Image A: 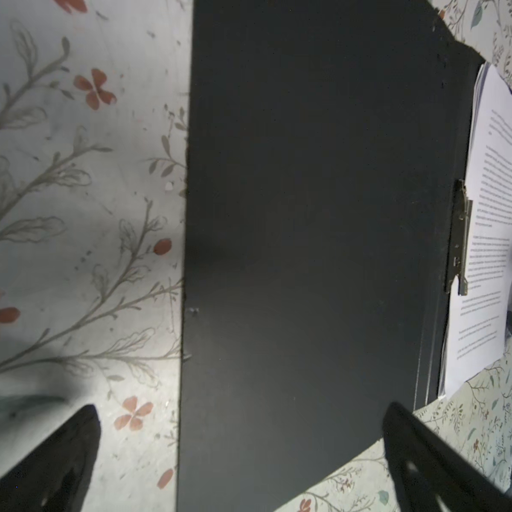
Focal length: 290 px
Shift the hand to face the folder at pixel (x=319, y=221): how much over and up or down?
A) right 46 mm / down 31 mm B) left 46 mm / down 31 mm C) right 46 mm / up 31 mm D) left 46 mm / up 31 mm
C
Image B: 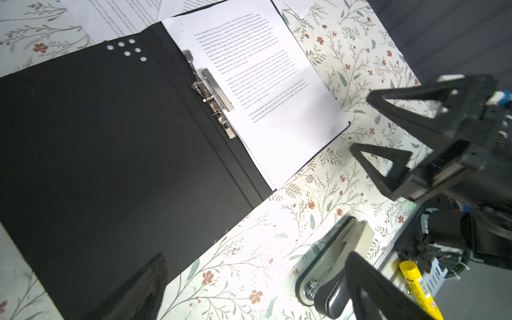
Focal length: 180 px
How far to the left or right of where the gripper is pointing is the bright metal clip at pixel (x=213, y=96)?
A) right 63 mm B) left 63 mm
B
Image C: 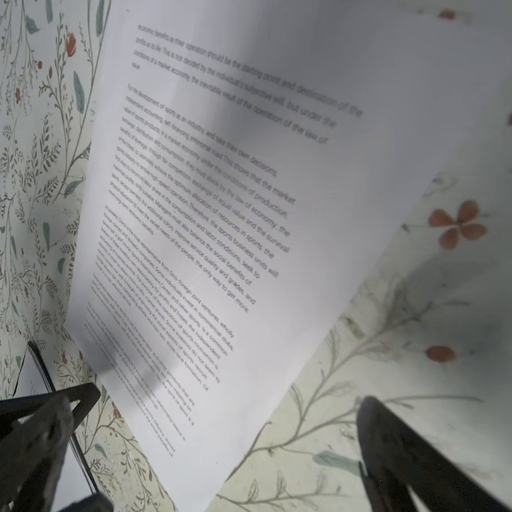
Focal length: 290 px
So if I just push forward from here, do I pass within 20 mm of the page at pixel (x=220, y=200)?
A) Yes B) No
B
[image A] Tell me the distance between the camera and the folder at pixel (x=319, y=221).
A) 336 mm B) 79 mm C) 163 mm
C
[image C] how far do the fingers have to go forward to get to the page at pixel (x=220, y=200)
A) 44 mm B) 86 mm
B
